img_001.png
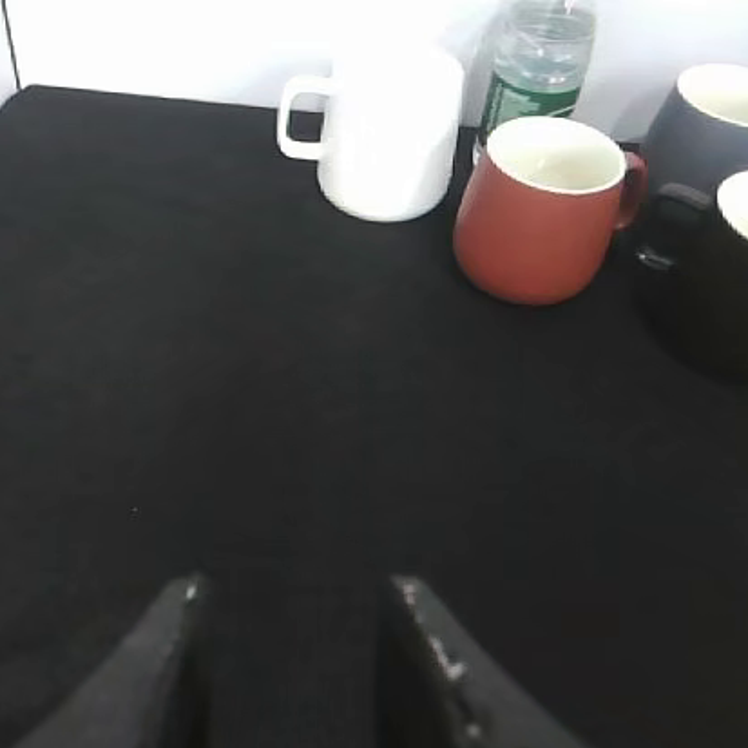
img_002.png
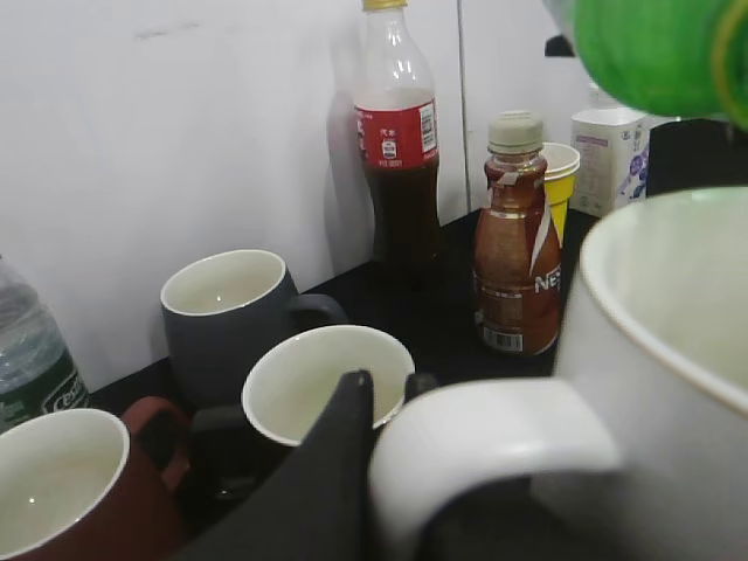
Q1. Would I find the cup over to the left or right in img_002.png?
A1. Left.

